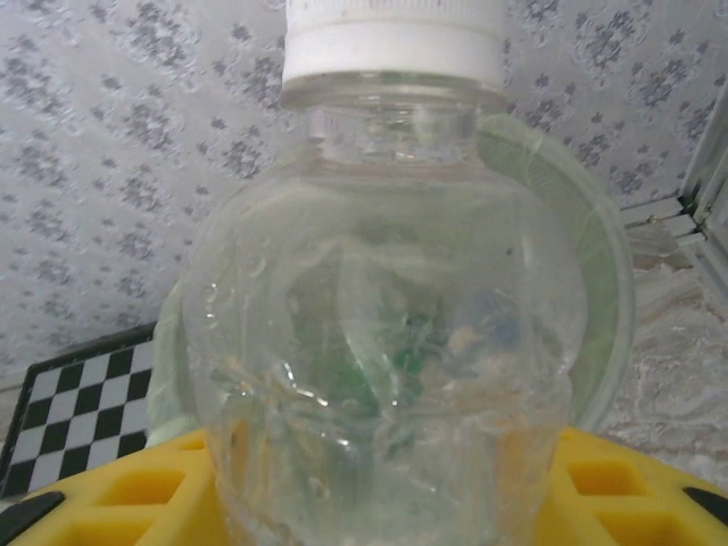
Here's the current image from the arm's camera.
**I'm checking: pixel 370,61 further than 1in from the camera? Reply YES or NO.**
YES

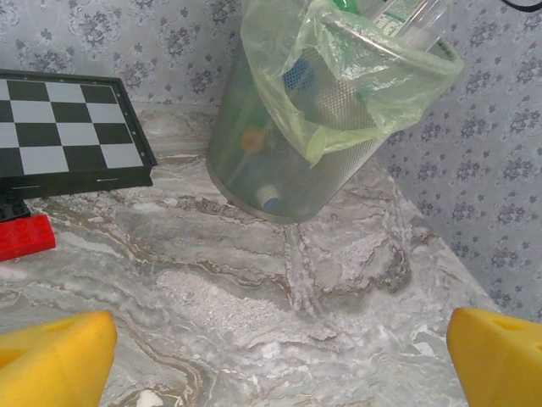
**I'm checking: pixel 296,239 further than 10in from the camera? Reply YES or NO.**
YES

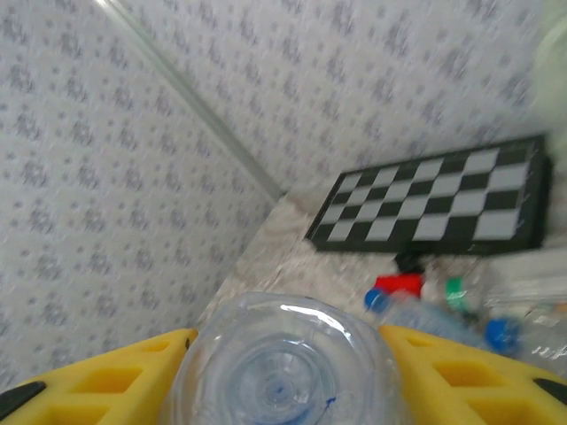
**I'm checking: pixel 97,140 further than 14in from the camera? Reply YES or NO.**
YES

